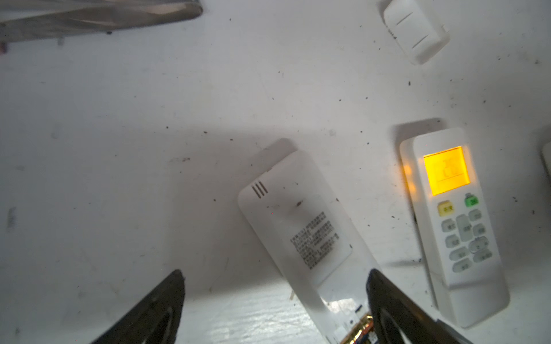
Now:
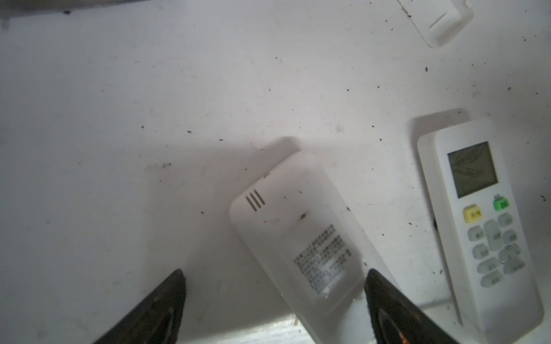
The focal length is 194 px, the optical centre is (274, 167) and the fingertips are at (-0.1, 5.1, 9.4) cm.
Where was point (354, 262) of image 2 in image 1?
[341, 244]
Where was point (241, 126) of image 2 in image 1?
[248, 129]
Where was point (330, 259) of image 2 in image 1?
[320, 241]
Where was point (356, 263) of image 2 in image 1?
[343, 244]
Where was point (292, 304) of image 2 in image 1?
[289, 279]
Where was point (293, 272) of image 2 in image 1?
[289, 250]
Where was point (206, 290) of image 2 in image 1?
[216, 266]
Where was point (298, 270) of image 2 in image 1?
[294, 248]
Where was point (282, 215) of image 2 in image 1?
[281, 202]
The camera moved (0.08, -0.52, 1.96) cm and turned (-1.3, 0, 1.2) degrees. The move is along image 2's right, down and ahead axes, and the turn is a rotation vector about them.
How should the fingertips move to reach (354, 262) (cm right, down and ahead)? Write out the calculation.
Match in image 1: (341, 244)
Lens distortion: small
Corrected for the turn = (341, 244) rotated by (1.3, 0, -1.2) degrees = (342, 238)
Parallax in y = 238 - 262 = -24 px
Pixels from centre = 238 - 167 = 71 px
Depth = (focal length * move down - pixels from centre * move ahead) / parallax = (194 * (-0.52) - 71 * 1.96) / (-24) = (-100.88 - 139.16) / (-24) = -240.04 / (-24) = 10.0 cm
Right of the camera ≈ 4.1 cm
Down from the camera ≈ 4.6 cm
Offset = (right, down, depth) - fingertips = (4.1, 4.6, 10.0) - (-0.1, 5.1, 9.4) = (4.2, -0.5, 0.6) cm
Would closing now pinch that exact spot? maybe
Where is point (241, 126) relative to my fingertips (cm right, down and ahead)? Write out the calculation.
Match in image 1: (248, 129)
Lens distortion: small
Corrected for the turn = (248, 129) rotated by (1.3, 0, -1.2) degrees = (247, 125)
Parallax in x = 247 - 241 = 6 px, too small to triangulate
Estimated depth ≈ 10.8 cm
Right of the camera ≈ -1.8 cm
Down from the camera ≈ -2.1 cm
Offset = (right, down, depth) - fingertips = (-1.8, -2.1, 10.8) - (-0.1, 5.1, 9.4) = (-1.7, -7.2, 1.4) cm
Would closing now pinch that exact spot? no
